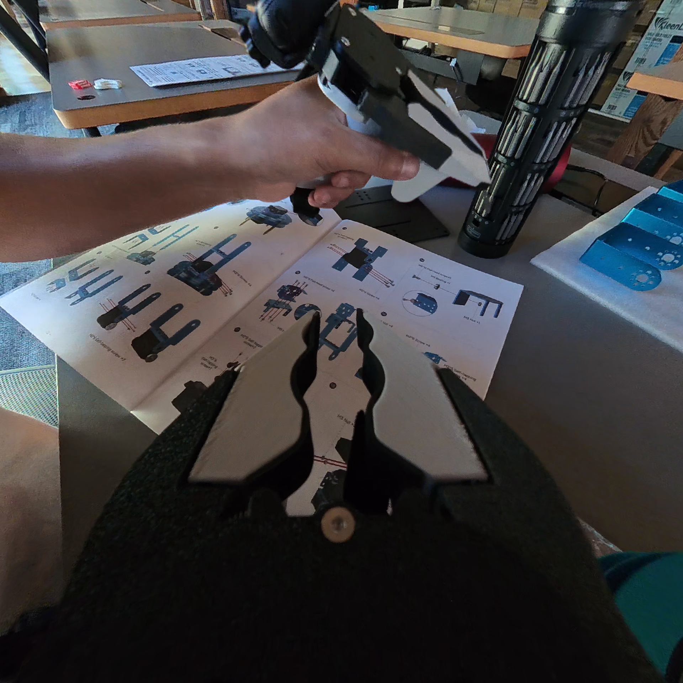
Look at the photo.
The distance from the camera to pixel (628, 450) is 18.8 centimeters.
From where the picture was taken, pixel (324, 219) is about 33.7 centimeters away.
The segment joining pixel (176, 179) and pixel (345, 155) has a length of 12.9 centimeters.
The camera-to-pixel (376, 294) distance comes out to 27.3 centimeters.
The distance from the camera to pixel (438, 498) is 6.2 centimeters.
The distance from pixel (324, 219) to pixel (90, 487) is 31.3 centimeters.
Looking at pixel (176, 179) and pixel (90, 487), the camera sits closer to pixel (90, 487).
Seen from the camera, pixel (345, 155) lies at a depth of 20.1 centimeters.
